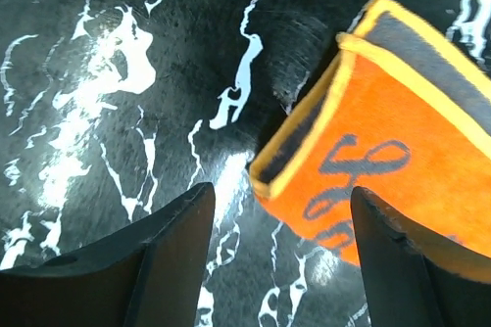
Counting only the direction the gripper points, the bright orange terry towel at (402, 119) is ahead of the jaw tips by 70 mm.
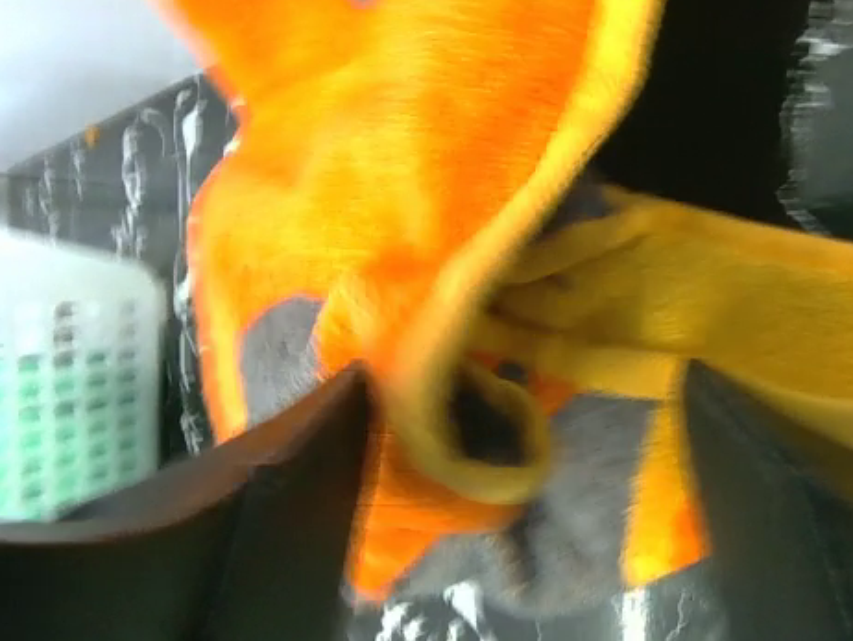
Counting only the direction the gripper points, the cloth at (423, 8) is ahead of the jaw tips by 47 mm.
